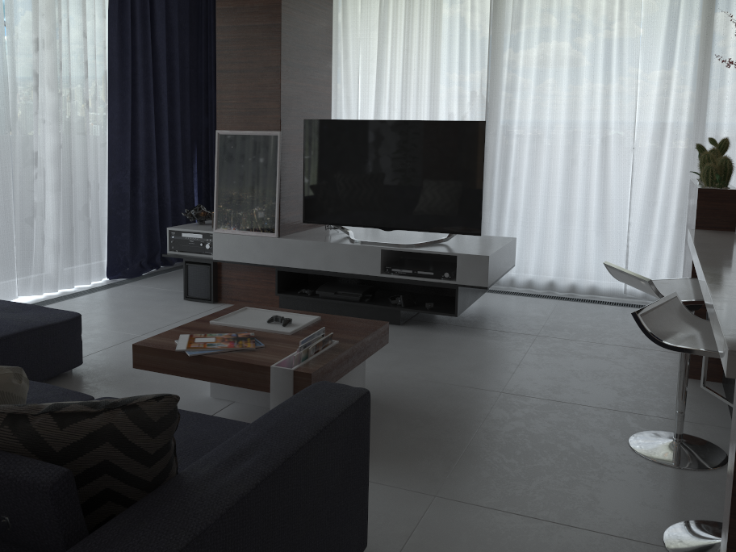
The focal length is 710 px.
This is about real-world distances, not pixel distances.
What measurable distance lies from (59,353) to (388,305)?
1.97 meters

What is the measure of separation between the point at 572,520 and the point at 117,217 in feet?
14.6

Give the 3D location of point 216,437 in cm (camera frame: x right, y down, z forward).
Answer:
(-43, 46, 207)

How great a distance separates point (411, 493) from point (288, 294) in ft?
8.15

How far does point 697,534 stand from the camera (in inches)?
87.5

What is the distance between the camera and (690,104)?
5055 mm

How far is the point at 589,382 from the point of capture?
11.8ft

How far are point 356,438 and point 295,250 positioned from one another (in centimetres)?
285

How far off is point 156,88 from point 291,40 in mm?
1825

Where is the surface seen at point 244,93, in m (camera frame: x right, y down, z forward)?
(-0.83, -1.22, 4.67)

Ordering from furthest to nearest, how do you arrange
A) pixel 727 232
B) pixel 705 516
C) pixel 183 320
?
1. pixel 183 320
2. pixel 727 232
3. pixel 705 516

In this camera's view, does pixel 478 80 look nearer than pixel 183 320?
No

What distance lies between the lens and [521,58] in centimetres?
543

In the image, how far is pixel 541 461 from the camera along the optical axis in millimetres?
2717

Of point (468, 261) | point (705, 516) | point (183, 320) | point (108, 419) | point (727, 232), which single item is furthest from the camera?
point (183, 320)

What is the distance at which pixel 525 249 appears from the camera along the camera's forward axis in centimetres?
561

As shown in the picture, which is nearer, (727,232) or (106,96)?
(727,232)

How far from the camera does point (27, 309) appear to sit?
3542mm

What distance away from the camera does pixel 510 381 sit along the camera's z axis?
358 centimetres

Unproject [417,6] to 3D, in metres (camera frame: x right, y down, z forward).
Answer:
(0.40, -2.19, 5.67)

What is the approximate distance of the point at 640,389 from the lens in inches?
138

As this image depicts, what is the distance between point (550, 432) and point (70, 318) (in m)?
2.26
